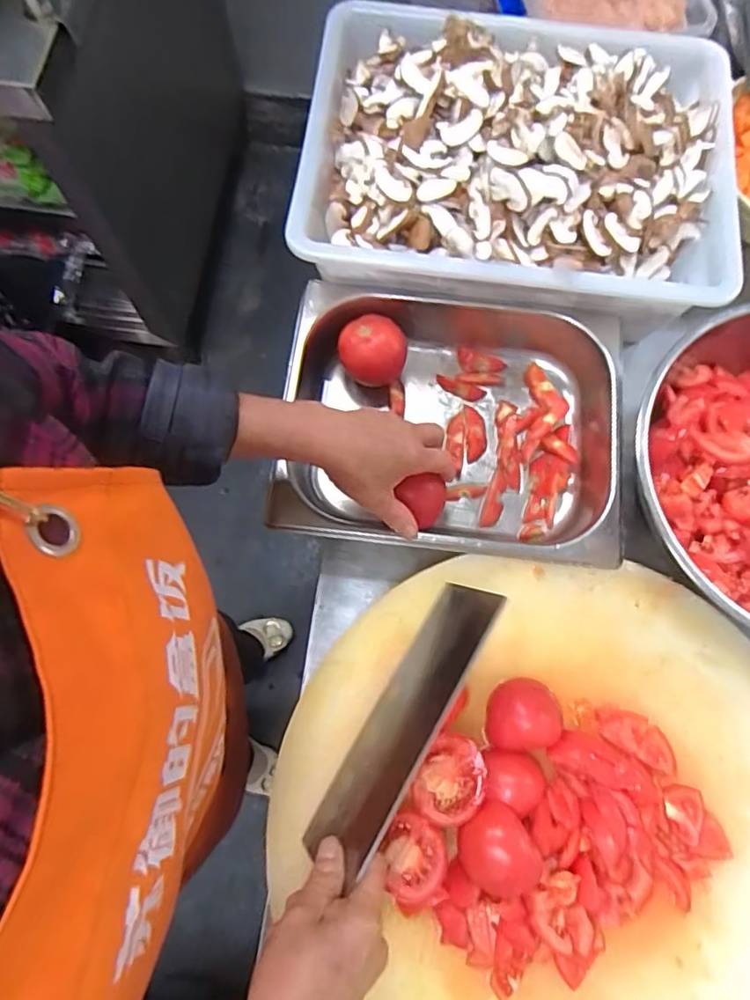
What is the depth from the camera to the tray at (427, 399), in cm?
59.1
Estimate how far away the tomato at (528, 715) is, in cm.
47.5
